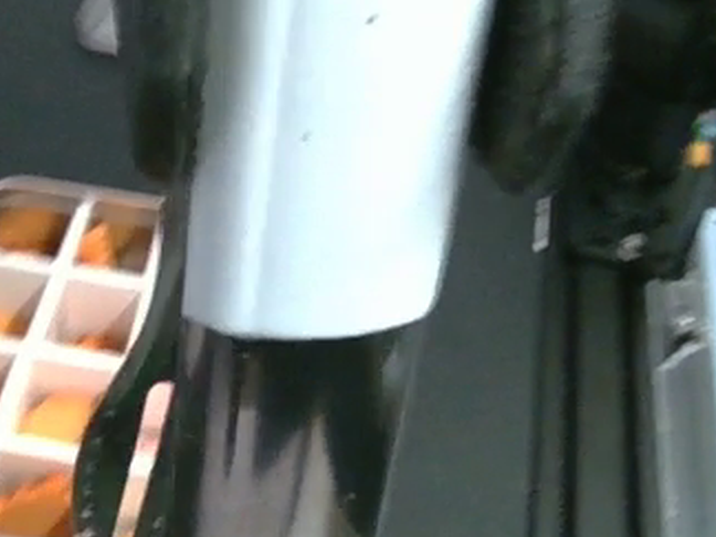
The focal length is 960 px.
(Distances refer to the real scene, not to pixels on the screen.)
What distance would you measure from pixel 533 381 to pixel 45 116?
1.053 ft

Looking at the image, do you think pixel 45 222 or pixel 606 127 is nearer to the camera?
pixel 45 222

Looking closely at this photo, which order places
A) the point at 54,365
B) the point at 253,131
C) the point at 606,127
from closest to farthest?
the point at 253,131
the point at 54,365
the point at 606,127

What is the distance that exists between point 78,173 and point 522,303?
25.7 centimetres

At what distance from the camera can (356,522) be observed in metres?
0.084

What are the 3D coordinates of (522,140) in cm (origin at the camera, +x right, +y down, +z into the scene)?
(1.2, -1.0, 7.2)

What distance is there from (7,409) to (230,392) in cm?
32.6

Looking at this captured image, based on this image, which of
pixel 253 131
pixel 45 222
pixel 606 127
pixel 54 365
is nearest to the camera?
pixel 253 131

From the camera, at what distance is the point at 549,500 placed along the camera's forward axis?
44.8 centimetres

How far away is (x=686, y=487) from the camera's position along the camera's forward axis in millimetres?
460

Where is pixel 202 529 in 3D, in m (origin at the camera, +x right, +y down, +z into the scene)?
(-0.013, 0.022, 0.082)

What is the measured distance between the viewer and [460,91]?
0.070 meters

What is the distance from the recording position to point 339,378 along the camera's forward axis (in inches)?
3.02

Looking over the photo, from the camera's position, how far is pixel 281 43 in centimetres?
6.5

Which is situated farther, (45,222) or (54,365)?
(45,222)

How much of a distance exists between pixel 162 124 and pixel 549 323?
0.469 m

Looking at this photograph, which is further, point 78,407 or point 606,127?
point 606,127

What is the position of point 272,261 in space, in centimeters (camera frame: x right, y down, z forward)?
(-0.6, -0.1, 7.1)

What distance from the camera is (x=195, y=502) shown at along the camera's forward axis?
8.2 centimetres

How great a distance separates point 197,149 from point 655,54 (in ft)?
1.598

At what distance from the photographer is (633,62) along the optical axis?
0.532 metres

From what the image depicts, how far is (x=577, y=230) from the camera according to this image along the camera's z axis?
556 mm

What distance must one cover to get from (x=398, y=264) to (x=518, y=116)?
0.046 feet
